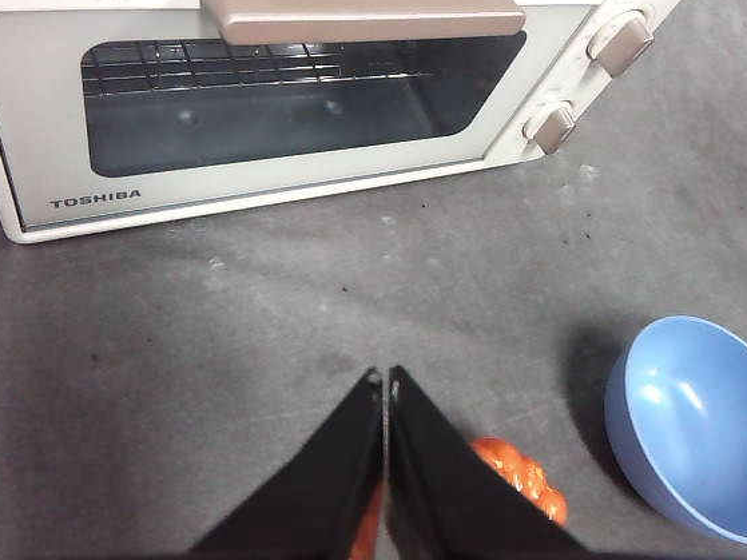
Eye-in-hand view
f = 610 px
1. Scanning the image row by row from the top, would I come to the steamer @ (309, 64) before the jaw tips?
Yes
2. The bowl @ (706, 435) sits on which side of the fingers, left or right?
Right
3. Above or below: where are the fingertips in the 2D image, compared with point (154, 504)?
Above
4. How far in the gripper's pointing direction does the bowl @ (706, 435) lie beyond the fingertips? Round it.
24 centimetres
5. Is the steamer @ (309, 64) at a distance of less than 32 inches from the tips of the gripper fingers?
Yes
